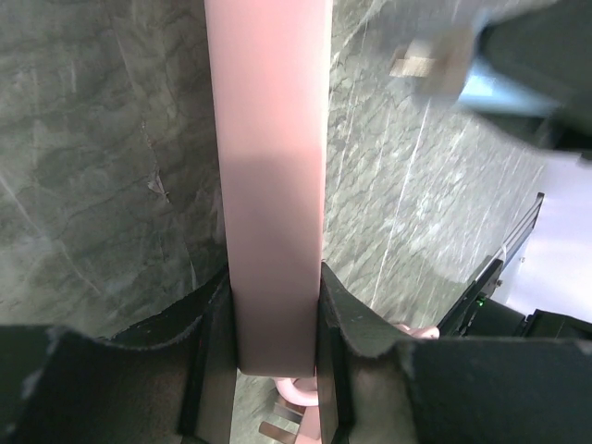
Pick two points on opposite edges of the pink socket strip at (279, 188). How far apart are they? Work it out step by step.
Real size ≈ 2.6 cm
Opposite edges: (221, 188), (324, 188)
Size in pixels = 324 − 221 = 103 px
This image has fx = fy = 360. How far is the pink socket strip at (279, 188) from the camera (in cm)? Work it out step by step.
Depth = focal length × real size ÷ size in pixels = 360 × 2.6 ÷ 103 = 9.1 cm
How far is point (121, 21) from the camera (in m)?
0.092
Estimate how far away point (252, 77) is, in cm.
7.9
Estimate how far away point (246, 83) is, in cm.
8.0
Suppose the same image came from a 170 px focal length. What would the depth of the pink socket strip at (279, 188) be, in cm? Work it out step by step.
Depth = focal length × real size ÷ size in pixels = 170 × 2.6 ÷ 103 = 4.3 cm
